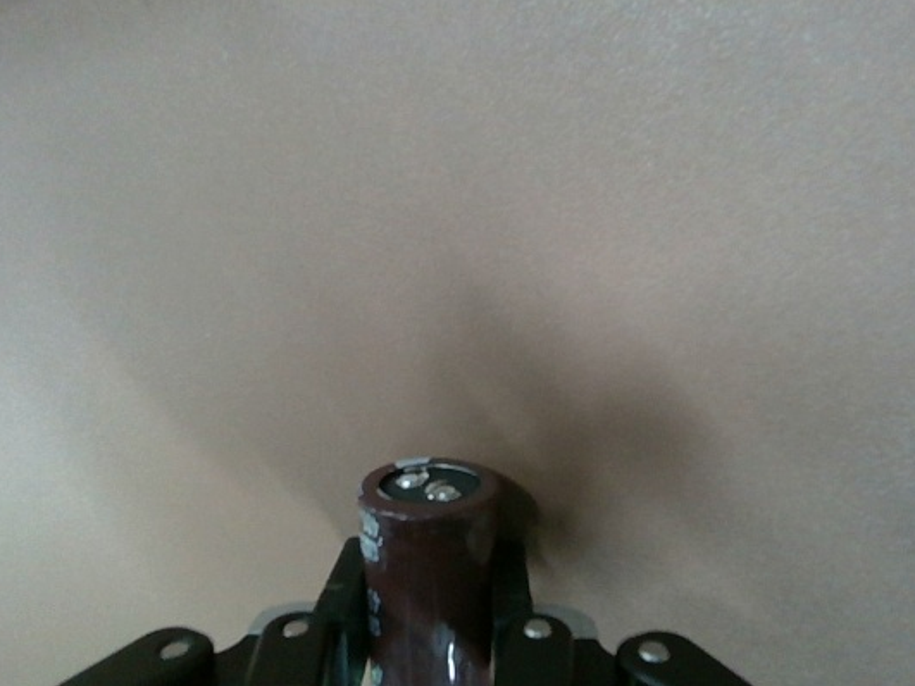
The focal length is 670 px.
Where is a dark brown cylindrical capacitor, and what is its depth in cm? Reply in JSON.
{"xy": [428, 509], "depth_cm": 13.0}
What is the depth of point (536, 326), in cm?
14.3
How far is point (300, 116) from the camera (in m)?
0.151
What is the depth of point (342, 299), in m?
0.158
